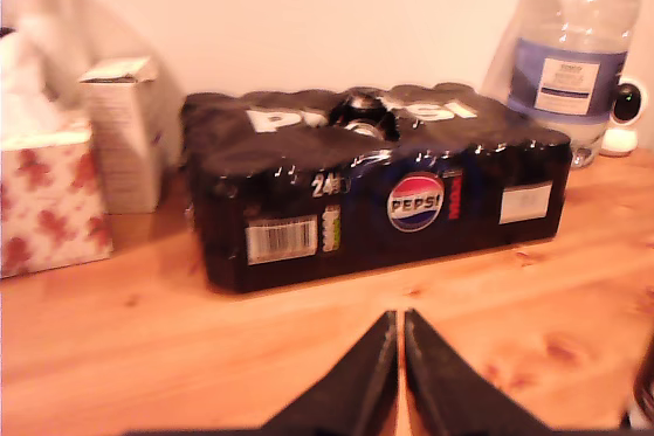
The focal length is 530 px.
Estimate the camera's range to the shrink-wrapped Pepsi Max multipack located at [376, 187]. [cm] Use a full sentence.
Measured from the camera, the shrink-wrapped Pepsi Max multipack located at [376, 187] is 48.8 centimetres away.
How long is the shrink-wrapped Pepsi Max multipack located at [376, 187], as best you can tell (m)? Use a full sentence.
The true length of the shrink-wrapped Pepsi Max multipack located at [376, 187], not its pixel size, is 0.386 metres.
